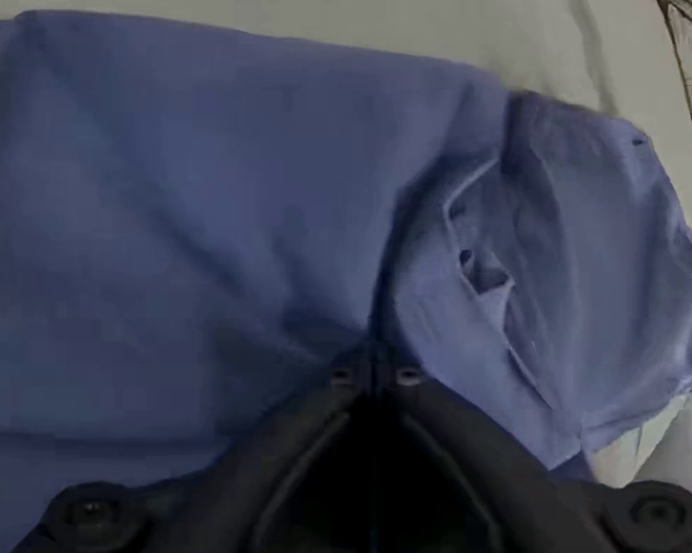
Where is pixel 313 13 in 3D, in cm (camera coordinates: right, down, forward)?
(-1.4, -9.9, 13.1)

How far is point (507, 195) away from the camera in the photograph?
156 millimetres

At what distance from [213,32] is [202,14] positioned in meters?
0.015

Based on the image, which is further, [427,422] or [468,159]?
[468,159]

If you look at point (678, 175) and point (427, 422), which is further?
point (678, 175)

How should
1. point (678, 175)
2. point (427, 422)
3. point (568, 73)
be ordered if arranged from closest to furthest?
point (427, 422)
point (568, 73)
point (678, 175)

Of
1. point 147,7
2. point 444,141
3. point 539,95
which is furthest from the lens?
point 539,95

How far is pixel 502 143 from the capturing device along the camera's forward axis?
15.9 centimetres

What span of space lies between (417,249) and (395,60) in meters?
0.074

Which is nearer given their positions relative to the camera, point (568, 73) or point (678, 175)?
point (568, 73)

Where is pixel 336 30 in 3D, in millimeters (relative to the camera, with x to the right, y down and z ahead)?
(-5, -93, 135)

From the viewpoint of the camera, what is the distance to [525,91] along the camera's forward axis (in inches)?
7.02

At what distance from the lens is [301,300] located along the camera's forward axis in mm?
115

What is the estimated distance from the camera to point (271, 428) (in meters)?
0.080

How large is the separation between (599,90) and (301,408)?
288mm

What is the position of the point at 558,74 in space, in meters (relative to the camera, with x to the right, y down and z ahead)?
(0.133, -0.120, 0.206)

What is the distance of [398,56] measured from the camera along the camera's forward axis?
0.141m

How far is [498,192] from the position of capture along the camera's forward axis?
0.511 ft

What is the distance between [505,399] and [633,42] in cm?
40.6

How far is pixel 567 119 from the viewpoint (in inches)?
6.58

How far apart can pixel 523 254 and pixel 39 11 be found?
19.6 cm

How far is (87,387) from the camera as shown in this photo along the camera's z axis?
0.088 m

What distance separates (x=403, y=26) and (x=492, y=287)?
11.7 centimetres
